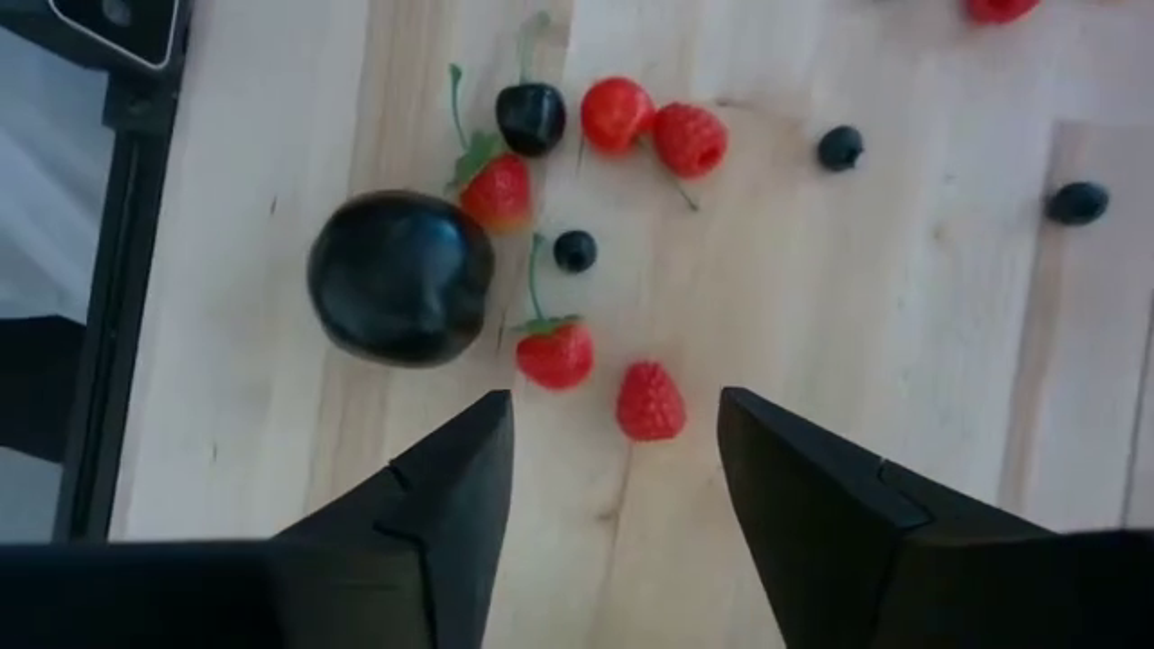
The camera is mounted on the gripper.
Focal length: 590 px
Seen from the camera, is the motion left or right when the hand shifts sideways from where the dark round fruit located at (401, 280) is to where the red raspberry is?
right
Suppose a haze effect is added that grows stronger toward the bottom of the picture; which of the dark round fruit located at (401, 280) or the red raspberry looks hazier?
the red raspberry
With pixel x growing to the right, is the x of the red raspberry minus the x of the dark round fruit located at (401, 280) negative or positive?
positive
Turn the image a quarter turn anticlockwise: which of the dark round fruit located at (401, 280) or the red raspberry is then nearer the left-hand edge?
the dark round fruit
